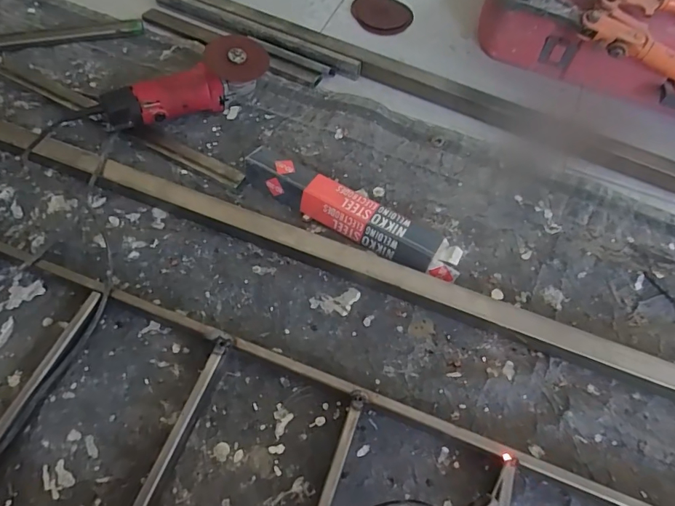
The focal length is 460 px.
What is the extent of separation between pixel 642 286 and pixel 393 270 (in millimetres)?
359

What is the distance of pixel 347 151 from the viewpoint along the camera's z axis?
740 millimetres

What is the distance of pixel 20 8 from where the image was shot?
887 millimetres

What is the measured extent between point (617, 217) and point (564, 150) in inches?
5.59

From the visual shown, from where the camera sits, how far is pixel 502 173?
0.747m

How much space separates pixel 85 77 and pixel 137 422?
624mm

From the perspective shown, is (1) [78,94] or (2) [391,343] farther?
(1) [78,94]

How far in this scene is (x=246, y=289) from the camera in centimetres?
60.9

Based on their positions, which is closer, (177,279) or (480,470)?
(480,470)

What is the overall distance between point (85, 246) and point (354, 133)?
436mm

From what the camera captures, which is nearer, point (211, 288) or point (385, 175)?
point (211, 288)

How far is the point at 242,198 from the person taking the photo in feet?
2.251

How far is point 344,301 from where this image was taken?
0.612m

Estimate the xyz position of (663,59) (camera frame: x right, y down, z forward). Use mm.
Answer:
(529, -314, 740)

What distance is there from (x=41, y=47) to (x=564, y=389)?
3.357 feet

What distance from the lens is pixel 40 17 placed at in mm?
879

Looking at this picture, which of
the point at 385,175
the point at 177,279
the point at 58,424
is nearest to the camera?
the point at 58,424

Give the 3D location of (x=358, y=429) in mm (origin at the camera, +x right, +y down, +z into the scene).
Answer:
(24, 208, 539)

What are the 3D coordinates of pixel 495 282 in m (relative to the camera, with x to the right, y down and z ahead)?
(0.221, 0.041, 0.639)

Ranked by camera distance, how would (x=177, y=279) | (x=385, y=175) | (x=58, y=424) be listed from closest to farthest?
(x=58, y=424)
(x=177, y=279)
(x=385, y=175)

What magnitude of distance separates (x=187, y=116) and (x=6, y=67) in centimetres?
35.1

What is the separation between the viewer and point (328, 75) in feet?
2.707

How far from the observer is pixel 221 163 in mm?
710
